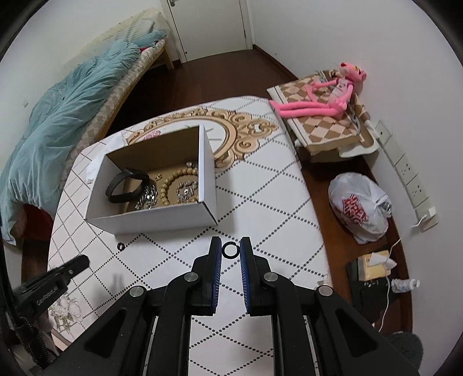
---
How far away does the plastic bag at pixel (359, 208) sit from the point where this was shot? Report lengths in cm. 44.7
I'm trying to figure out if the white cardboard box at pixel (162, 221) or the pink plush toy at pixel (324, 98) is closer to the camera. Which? white cardboard box
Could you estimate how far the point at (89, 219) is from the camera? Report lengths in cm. 18.0
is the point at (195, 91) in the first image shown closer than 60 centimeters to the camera No
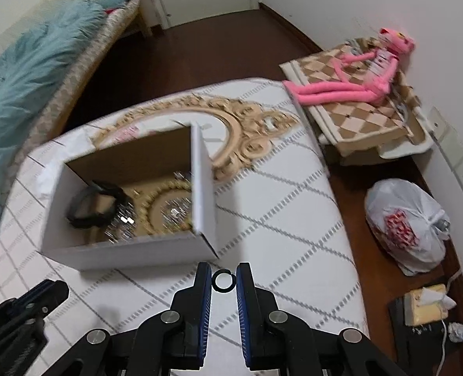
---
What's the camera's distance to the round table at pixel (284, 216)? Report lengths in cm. 23.7
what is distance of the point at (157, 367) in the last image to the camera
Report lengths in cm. 4.7
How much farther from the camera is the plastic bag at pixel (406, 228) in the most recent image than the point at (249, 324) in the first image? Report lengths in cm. 28.2
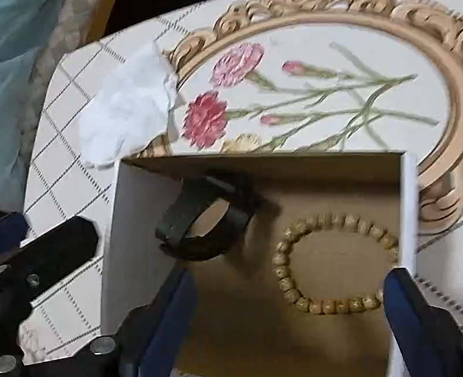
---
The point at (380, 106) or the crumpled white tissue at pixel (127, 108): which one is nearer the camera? point at (380, 106)
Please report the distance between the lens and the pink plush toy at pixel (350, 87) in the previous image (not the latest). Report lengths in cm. 64.7
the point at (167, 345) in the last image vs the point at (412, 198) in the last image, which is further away point at (412, 198) in the last image
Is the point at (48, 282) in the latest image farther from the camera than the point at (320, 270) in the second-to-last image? No
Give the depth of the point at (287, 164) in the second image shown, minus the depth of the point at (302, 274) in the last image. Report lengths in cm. 4.9
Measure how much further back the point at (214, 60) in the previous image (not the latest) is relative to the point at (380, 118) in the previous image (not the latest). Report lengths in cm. 72.3
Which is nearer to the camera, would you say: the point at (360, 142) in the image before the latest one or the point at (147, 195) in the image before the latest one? point at (147, 195) in the image before the latest one
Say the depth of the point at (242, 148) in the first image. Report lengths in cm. 28.2
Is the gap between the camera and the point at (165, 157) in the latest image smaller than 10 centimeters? No
